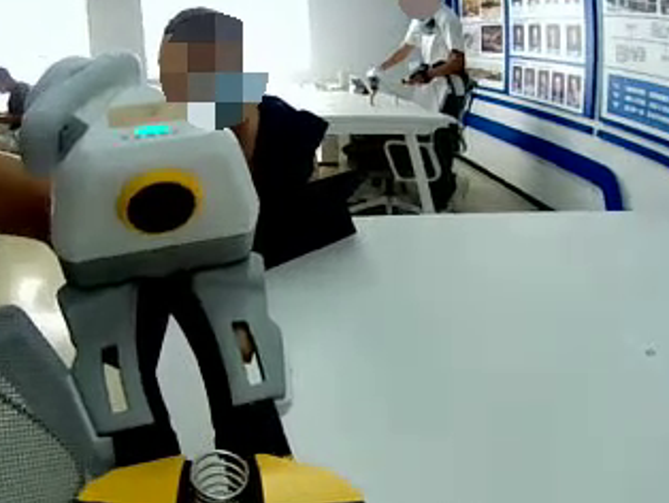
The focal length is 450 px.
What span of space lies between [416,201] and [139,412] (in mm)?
2595

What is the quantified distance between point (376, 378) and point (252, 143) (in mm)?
689

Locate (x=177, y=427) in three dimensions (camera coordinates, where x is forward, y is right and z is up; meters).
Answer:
(0.354, -0.130, -0.155)

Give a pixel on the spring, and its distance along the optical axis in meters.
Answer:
[220,501], 0.102 meters

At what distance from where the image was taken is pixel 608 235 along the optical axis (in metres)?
0.819

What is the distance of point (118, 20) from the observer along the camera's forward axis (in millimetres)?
3690

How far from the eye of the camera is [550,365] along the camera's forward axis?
457mm

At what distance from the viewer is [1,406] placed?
22.7 centimetres

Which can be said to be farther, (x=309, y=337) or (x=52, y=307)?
(x=52, y=307)

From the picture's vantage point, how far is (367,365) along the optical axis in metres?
0.453

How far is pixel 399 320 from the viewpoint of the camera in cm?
53.3

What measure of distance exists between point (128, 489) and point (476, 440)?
0.349 metres

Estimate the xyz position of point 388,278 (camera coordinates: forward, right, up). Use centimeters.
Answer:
(63.0, 7.7, -3.7)

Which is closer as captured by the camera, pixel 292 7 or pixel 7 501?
pixel 7 501

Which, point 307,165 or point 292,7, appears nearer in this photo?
point 307,165

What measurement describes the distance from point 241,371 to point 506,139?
12.826 ft

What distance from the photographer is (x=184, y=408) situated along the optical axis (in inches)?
14.84

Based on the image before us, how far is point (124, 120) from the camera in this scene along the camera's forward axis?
0.424 ft
